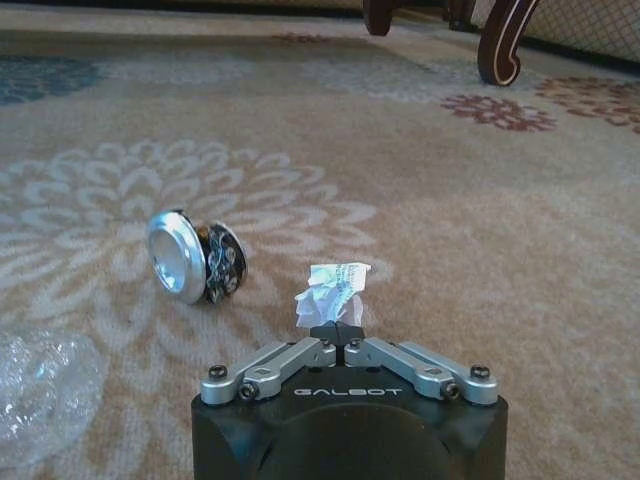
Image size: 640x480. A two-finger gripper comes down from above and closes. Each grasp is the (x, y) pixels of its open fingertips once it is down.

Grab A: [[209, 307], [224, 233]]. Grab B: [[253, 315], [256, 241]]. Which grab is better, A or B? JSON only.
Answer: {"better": "A", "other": "slips"}

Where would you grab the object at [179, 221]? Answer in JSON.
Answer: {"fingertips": [[144, 243], [247, 282]]}

